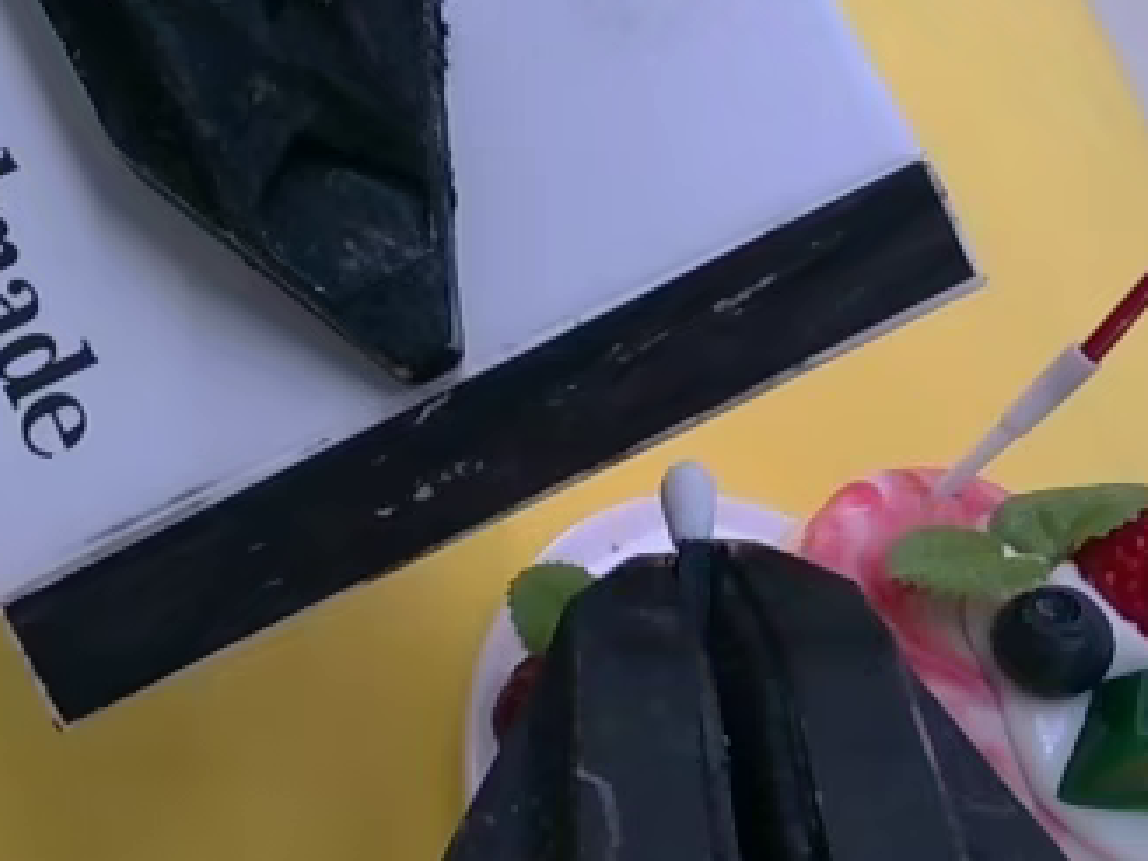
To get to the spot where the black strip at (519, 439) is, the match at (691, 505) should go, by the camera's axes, 14 mm left, 5 mm up and 0 mm back.
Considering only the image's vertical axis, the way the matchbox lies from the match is up.
